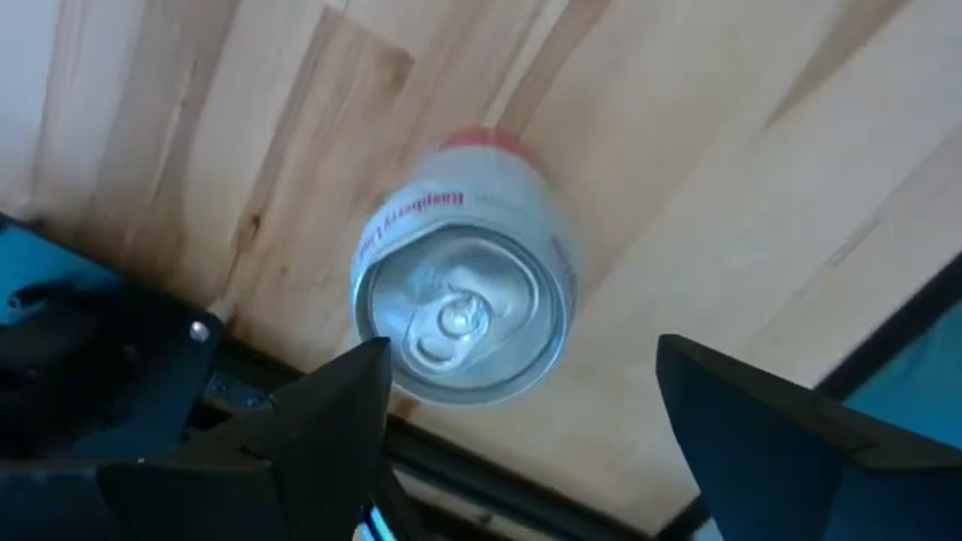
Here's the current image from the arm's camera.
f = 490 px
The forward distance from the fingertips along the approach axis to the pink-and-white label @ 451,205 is 25 millimeters.
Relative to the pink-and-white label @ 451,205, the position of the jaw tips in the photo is lower.
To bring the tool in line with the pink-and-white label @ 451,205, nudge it left.
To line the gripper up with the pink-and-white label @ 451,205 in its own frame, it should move 18 millimeters to the left and 30 millimeters up.
